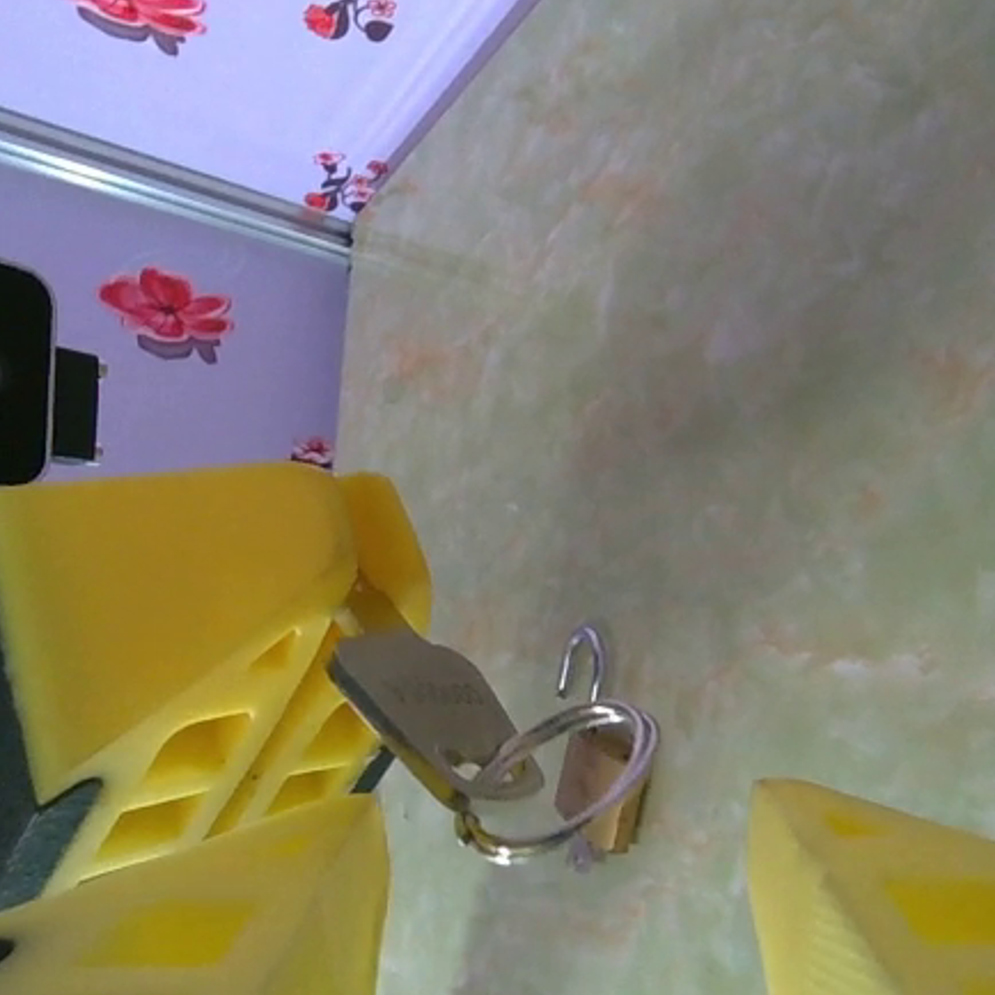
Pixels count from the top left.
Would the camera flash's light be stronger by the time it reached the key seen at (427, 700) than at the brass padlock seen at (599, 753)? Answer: Yes.
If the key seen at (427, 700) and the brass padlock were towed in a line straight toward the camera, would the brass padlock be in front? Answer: No.
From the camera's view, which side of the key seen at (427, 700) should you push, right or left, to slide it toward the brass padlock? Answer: Left.
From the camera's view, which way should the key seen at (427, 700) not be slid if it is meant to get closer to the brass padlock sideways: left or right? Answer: Left.
